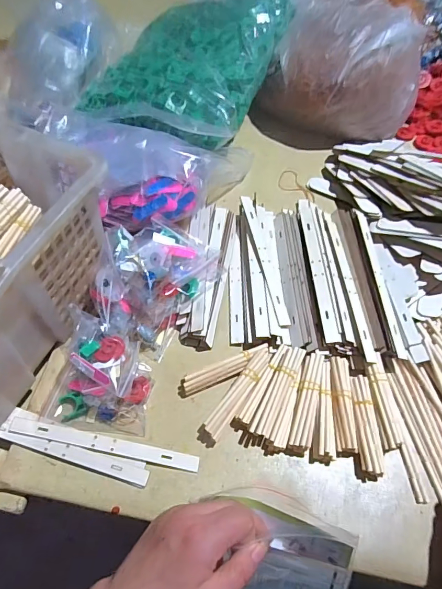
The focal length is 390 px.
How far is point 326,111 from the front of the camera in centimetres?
61.0

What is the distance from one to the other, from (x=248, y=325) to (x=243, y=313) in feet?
0.063

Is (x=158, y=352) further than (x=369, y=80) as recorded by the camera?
No

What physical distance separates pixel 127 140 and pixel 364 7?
1.298ft

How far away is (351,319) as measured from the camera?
446mm

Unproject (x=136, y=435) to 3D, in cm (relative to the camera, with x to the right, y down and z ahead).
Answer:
(-8.8, 14.8, 38.9)

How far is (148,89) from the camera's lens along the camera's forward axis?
55.9 cm

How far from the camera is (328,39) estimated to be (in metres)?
0.589

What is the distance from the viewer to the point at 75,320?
1.401 feet

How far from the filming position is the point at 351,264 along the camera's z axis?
485 millimetres

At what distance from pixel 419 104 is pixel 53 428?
76.2cm

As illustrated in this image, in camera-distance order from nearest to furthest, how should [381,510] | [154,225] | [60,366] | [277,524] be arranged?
[277,524], [381,510], [60,366], [154,225]

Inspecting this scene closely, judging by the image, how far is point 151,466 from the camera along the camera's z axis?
0.371 metres

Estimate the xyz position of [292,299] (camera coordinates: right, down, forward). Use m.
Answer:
(0.085, 0.008, 0.468)

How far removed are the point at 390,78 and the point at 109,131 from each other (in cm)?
40.5

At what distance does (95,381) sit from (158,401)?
7.4 cm

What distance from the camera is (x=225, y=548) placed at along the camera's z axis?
0.897 feet

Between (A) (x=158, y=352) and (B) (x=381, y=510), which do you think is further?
(A) (x=158, y=352)

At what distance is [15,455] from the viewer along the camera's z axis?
1.217 ft

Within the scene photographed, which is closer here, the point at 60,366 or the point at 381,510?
the point at 381,510

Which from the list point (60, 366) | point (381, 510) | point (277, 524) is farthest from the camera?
point (60, 366)

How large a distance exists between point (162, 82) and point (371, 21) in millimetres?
303

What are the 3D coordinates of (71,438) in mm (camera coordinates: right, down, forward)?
(-154, 149, 379)
